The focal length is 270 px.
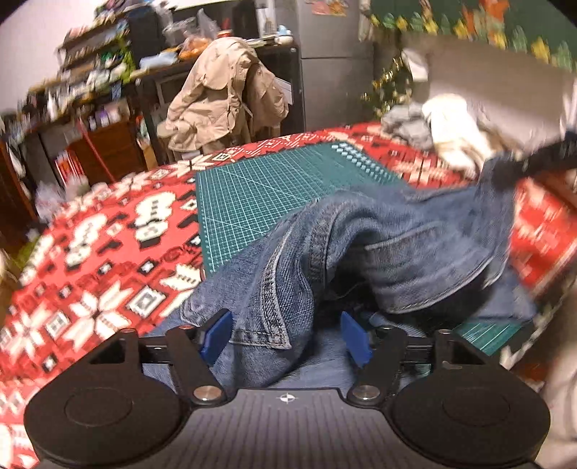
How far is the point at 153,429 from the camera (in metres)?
0.043

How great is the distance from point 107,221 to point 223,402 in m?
0.421

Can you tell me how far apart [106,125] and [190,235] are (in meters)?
1.680

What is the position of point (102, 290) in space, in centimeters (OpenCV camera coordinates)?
(-21.3, 4.4, 25.3)

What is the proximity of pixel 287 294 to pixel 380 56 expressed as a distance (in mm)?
1787

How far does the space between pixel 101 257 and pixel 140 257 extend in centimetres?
7.2

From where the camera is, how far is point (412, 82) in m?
1.168

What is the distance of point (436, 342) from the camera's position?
0.271ft

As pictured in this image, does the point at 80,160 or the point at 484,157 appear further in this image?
the point at 80,160

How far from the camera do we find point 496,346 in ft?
0.553

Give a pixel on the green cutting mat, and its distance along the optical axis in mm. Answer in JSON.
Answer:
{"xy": [274, 188], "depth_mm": 376}

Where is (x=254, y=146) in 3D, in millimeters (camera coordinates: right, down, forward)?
(-69, -216, 517)

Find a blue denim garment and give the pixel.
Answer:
(415,245)

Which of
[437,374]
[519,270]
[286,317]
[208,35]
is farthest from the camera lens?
[208,35]

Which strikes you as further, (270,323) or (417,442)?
(270,323)

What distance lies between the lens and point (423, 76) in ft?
3.428

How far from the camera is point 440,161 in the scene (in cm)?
42.0

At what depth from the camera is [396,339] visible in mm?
89

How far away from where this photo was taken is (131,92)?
49.06 inches
